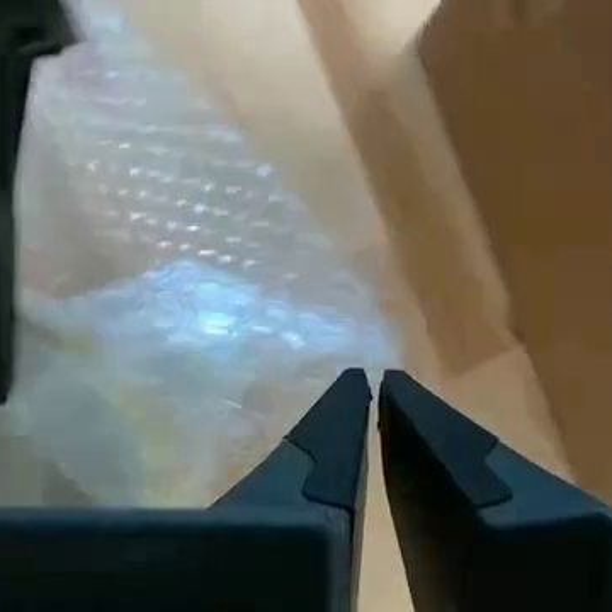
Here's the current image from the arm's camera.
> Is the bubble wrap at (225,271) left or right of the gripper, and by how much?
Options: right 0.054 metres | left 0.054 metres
left 0.054 metres
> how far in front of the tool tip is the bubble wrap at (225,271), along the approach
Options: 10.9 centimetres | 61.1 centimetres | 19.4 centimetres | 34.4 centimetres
10.9 centimetres
